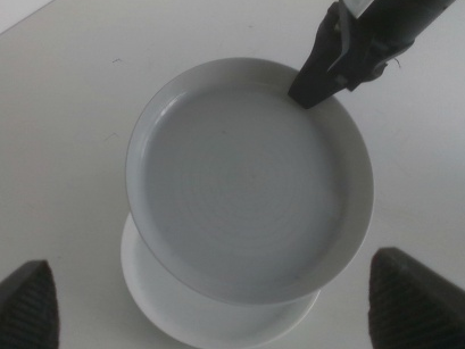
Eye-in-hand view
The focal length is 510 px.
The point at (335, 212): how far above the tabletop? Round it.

Its height is 12 cm.

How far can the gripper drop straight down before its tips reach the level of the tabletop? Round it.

The drop is 34 cm.

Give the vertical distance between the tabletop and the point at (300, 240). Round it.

It's 12 cm up.

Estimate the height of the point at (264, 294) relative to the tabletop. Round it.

It's 12 cm up.

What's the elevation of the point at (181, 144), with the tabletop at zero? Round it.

Its height is 15 cm.

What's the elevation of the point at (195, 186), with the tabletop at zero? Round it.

Its height is 14 cm.

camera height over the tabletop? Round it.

It's 46 cm up.

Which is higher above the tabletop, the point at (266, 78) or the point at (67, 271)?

The point at (266, 78) is higher.

